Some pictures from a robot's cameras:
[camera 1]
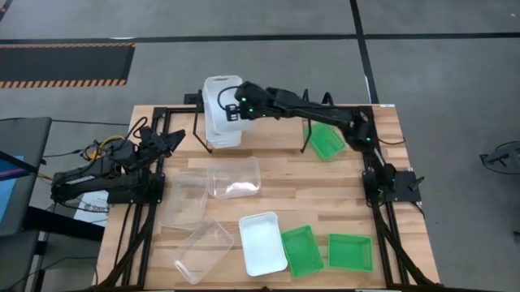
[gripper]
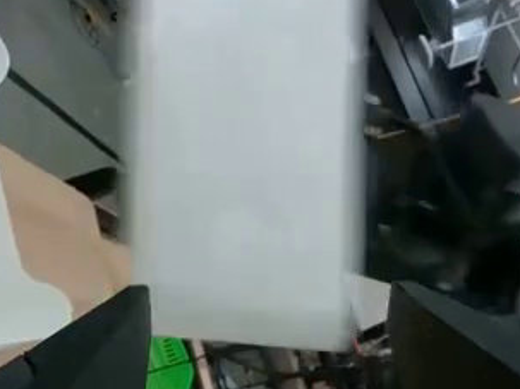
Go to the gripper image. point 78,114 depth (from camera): 3.225m
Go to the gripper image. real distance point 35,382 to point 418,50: 5.190m
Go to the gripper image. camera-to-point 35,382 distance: 0.064m
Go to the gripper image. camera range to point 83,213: 0.577m
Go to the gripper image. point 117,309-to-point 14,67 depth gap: 2.540m
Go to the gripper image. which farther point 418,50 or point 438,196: point 418,50
